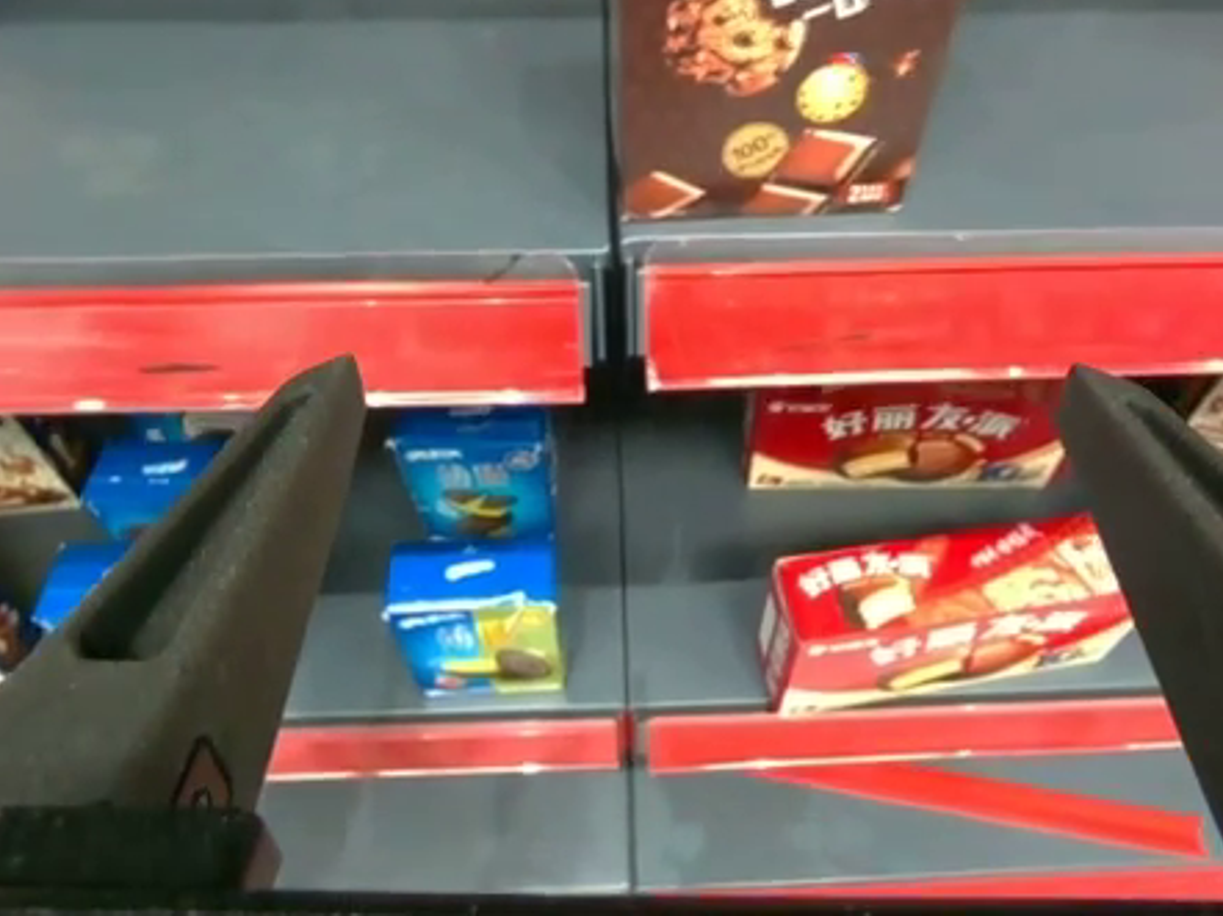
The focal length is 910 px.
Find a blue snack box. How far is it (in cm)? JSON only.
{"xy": [469, 588], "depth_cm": 51.0}
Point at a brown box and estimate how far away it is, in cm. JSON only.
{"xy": [787, 15], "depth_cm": 22.6}
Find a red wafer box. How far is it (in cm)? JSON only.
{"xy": [922, 615], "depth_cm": 51.5}
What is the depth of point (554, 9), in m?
0.36
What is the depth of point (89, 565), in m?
0.52
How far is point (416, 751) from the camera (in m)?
0.59
